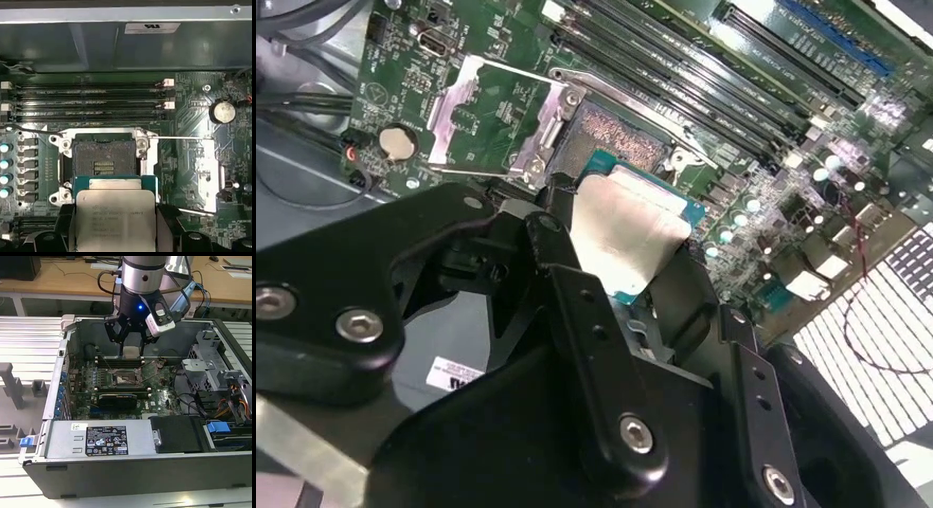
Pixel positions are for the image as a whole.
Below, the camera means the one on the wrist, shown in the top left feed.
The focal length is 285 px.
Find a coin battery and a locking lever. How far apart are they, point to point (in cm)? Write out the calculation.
Coin battery: at (223, 109), depth ≈ 26.3 cm
Locking lever: at (26, 128), depth ≈ 26.8 cm
Gap across the image ≈ 18.5 cm
Depth gap = 26.8 - 26.3 = 0.5 cm
Total distance = sqrt(gap across the image^2 + depth gap^2) = sqrt(18.5^2 + 0.5^2) = 18.5 cm
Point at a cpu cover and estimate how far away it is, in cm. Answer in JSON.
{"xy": [143, 146], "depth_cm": 25.9}
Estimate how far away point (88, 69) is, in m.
0.264
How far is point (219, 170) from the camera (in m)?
0.216
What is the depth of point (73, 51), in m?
0.212
